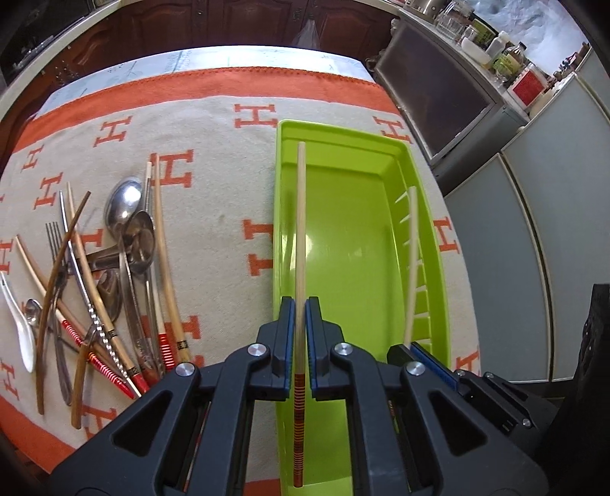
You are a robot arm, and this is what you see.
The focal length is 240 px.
camera-to-spot at column 164, row 139 distance (cm):
19
3D distance between the spot at column 236, row 45 and the spot at column 144, row 140 (cm):
82
the spot at column 236, row 45 rearward offset from the spot at column 246, row 219 (cm):
49
